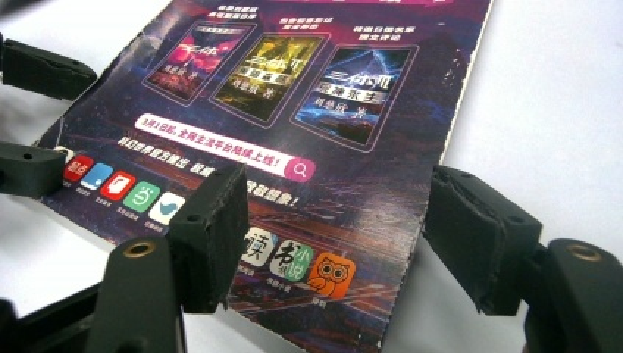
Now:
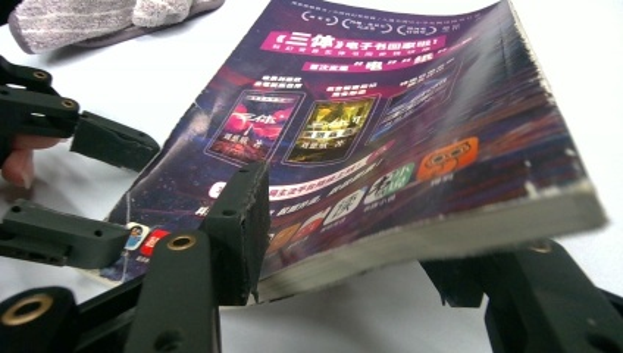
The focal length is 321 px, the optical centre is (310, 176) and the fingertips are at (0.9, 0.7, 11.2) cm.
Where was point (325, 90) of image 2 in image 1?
[278, 22]
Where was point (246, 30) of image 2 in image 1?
out of view
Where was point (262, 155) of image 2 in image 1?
[193, 87]
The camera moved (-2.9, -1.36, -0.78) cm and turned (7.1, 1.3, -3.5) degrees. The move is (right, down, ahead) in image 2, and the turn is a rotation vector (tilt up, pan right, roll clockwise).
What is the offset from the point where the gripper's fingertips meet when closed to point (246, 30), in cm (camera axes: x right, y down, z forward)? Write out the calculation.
In image 1: out of view, so can't triangulate
Estimated depth ≈ 28.5 cm
Right of the camera ≈ -5.8 cm
Down from the camera ≈ -13.1 cm
Offset = (right, down, depth) - fingertips = (-5.8, -13.1, 28.5) - (0.9, 0.7, 11.2) = (-6.7, -13.8, 17.3) cm
Would closing now pinch that exact spot? no
